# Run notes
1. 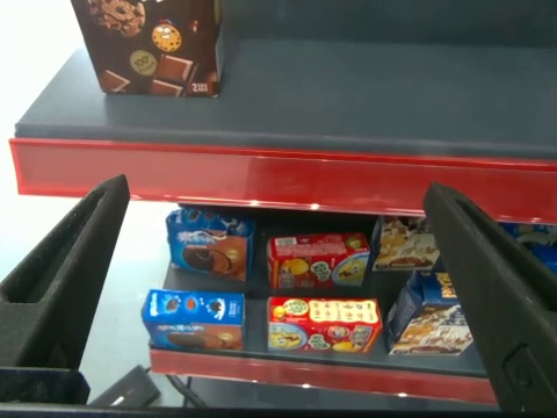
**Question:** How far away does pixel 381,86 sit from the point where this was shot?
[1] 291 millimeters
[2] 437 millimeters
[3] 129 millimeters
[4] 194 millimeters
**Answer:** 1

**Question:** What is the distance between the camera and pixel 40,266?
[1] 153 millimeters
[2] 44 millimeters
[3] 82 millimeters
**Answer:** 3

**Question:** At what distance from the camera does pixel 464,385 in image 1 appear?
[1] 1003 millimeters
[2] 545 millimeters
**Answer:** 2

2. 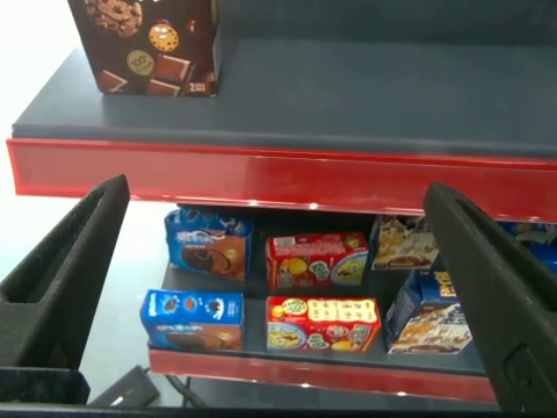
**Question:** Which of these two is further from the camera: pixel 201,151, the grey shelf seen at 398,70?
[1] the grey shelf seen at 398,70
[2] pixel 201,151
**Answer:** 1

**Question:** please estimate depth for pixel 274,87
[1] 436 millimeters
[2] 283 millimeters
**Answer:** 2

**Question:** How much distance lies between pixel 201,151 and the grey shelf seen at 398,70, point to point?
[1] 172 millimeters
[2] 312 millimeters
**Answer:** 1

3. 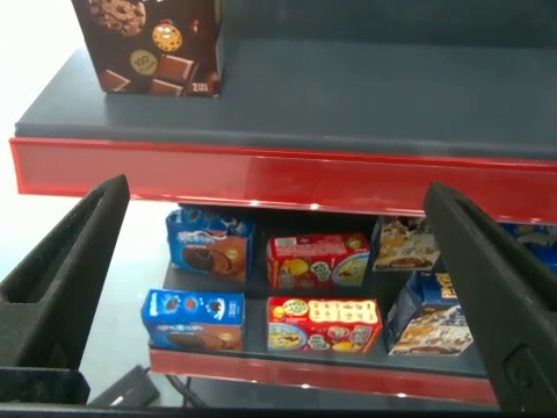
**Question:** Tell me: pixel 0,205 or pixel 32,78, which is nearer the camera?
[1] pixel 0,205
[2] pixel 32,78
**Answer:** 1

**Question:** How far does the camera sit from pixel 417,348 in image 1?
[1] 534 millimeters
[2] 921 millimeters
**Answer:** 1

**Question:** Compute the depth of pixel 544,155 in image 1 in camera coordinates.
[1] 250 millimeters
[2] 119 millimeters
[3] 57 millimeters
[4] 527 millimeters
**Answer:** 1

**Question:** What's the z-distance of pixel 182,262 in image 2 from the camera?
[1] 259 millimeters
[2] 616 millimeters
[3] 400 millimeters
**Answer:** 2

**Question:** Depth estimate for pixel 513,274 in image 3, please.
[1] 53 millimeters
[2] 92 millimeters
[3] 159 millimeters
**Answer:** 2

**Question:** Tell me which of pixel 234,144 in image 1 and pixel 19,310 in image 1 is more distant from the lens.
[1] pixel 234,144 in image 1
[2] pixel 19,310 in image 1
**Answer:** 1

